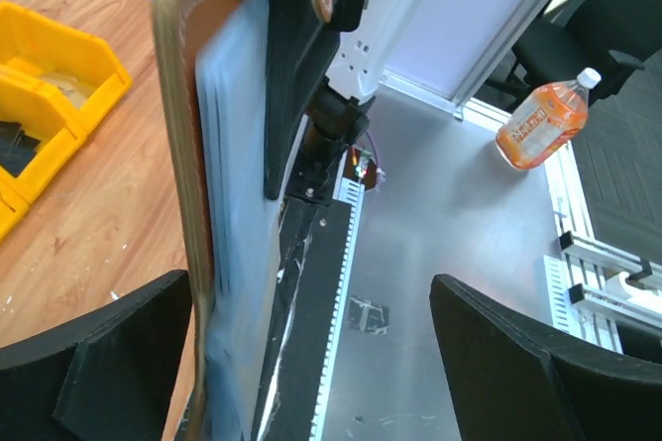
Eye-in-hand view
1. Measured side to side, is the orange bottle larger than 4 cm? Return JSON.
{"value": true}
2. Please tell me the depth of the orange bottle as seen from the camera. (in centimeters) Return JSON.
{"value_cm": 74.0}
